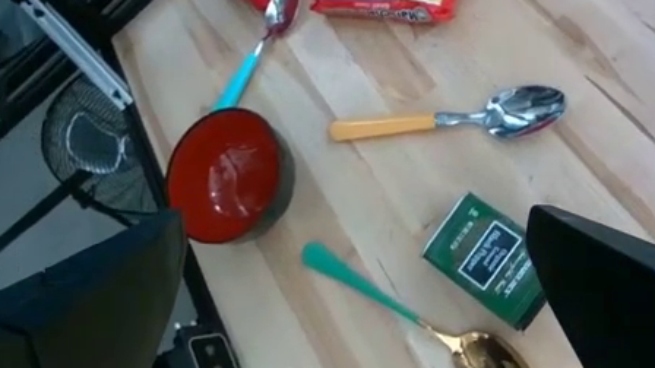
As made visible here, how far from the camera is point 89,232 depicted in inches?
65.42

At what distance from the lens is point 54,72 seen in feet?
1.983

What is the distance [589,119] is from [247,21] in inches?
13.45

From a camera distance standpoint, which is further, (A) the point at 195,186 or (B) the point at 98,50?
(B) the point at 98,50

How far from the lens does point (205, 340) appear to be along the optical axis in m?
0.393

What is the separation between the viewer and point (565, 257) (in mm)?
95

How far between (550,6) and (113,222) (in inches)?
61.79

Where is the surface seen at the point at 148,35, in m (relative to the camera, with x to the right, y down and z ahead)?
(-0.215, -0.178, 0.559)

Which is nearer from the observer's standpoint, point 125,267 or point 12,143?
point 125,267

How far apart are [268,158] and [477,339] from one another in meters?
0.209

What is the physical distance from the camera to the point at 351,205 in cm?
40.6

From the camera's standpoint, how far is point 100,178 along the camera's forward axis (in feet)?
3.978

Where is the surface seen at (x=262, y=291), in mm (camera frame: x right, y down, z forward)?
(-57, 93, 422)

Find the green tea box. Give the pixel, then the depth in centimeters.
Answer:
[490, 256], 32.3 centimeters

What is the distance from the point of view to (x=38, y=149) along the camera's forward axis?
1.896m

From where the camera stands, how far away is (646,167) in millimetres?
324

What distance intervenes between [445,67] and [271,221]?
193mm

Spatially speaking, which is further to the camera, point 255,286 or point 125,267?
point 255,286
